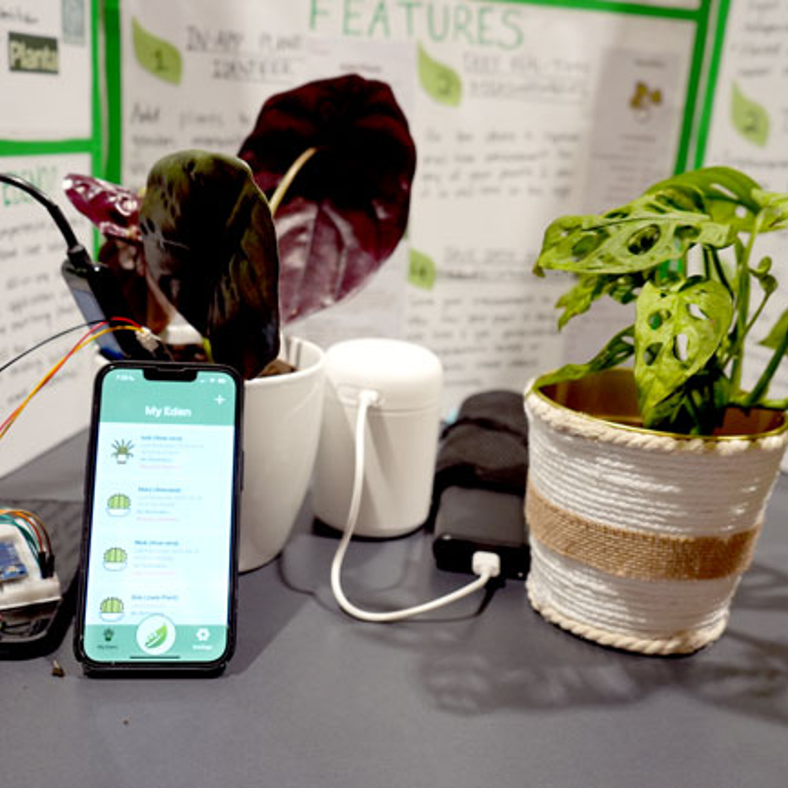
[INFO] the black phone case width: 7.1cm
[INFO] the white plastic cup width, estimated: 6.8cm
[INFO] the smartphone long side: 14.8cm
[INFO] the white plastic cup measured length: 11.7cm
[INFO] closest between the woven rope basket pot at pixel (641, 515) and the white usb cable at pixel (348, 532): The woven rope basket pot
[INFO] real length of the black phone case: 14.6cm
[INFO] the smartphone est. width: 7.2cm
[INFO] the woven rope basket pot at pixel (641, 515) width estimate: 14.0cm
